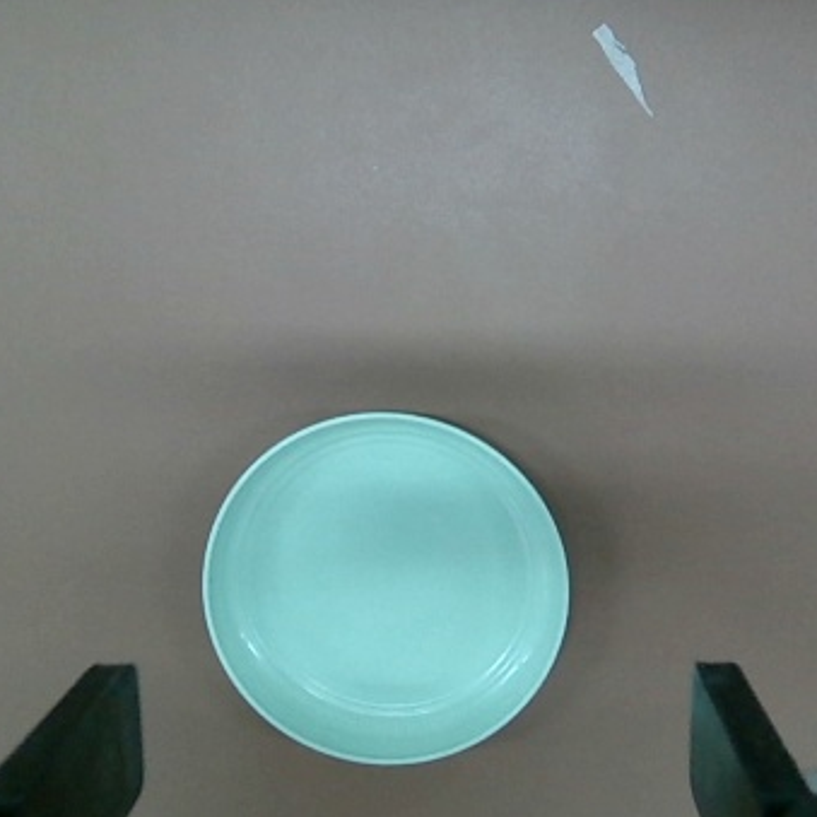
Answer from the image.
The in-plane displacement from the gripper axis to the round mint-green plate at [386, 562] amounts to 2 in to the left and 4 in down.
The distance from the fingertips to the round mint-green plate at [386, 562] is 14 in.
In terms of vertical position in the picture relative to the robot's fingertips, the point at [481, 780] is further down.
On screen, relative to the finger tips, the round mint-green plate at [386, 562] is higher.
